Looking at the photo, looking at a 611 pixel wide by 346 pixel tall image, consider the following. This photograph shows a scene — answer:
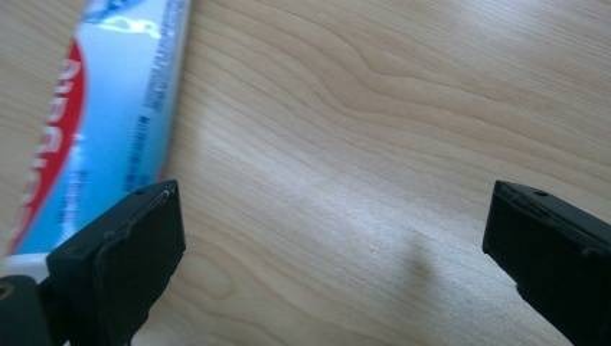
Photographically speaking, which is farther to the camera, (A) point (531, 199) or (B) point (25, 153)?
(B) point (25, 153)

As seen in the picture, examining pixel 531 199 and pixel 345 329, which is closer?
pixel 531 199

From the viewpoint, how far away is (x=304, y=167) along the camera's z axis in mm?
139

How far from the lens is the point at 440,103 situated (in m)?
0.149

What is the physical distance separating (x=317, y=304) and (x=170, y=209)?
0.220 feet

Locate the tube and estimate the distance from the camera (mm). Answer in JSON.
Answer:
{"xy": [92, 130], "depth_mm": 111}

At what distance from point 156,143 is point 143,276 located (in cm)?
6.8

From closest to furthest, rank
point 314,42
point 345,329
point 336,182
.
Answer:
1. point 345,329
2. point 336,182
3. point 314,42

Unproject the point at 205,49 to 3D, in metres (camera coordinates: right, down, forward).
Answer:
(-0.052, -0.065, 0.164)

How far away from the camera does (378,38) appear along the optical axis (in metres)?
0.164

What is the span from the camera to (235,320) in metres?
0.117

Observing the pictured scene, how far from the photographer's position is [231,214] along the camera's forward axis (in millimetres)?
132

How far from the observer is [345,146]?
0.142 meters

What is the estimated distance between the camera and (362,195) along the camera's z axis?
5.25 inches

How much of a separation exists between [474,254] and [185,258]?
0.379ft

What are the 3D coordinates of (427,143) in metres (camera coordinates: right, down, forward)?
(0.055, -0.013, 0.141)

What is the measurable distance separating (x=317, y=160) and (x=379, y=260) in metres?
0.049

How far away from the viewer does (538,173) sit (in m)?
0.135
